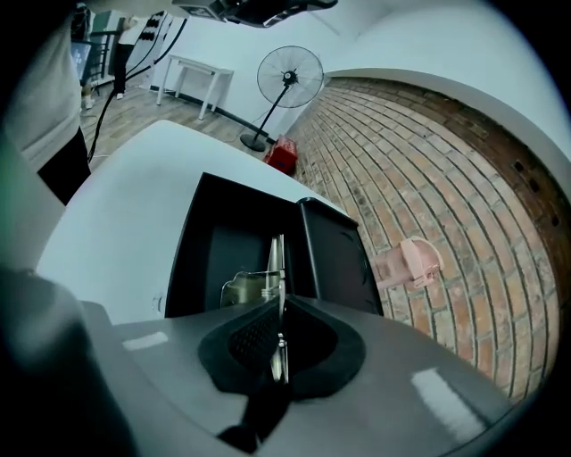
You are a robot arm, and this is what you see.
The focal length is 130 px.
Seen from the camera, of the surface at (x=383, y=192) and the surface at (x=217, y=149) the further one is the surface at (x=383, y=192).
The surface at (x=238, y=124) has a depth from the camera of 195.6 cm.
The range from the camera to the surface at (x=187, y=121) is 129.7 cm.
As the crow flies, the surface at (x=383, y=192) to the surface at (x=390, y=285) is 41.7 cm.
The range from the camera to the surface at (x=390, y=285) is 23.2 cm.
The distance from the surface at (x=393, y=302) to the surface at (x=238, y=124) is 286.6 cm.
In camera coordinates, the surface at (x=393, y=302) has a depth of 33.6 cm.
